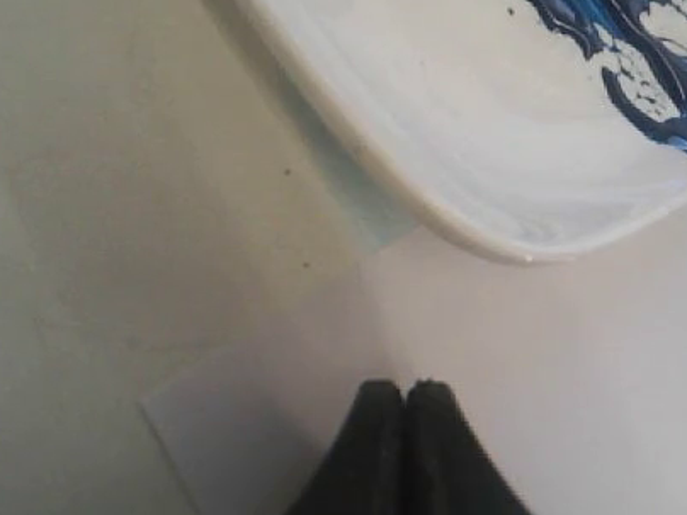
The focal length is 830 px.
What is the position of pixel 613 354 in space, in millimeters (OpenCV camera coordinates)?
(55, 20, 169)

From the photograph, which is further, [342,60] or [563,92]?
[563,92]

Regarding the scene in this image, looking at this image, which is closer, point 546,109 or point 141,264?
point 141,264

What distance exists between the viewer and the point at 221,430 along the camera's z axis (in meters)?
0.119

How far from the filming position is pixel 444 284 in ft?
0.488

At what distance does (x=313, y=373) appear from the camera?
129mm

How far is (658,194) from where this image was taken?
0.158m

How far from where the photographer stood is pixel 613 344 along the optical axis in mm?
170

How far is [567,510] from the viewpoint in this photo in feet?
0.498

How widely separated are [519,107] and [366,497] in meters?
0.096

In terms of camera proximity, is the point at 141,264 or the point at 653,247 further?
the point at 653,247

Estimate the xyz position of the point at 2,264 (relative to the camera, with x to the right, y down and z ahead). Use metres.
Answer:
(-0.043, 0.001, 0.109)

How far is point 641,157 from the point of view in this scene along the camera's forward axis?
169mm

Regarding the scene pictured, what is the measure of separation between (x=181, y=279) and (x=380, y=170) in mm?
32

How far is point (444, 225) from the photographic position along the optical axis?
11.9 cm

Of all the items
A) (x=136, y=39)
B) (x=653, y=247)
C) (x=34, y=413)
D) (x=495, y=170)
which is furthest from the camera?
(x=653, y=247)

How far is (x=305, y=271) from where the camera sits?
13.3cm

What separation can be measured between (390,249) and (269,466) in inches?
1.67

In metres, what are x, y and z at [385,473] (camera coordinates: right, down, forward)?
(0.005, 0.023, 0.091)

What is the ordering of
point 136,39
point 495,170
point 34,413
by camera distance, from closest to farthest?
point 34,413 < point 136,39 < point 495,170

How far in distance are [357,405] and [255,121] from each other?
0.052 metres

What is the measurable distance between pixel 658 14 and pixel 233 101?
0.113 meters

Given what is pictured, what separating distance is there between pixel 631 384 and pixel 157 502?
0.102m
